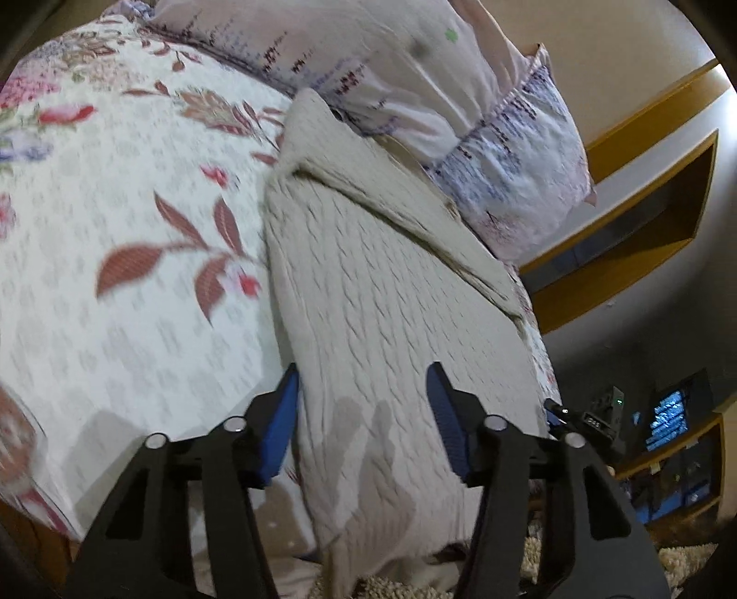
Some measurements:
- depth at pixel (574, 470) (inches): 2
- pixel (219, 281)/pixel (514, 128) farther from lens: pixel (514, 128)
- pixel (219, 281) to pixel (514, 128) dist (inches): 22
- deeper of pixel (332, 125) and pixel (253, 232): pixel (332, 125)
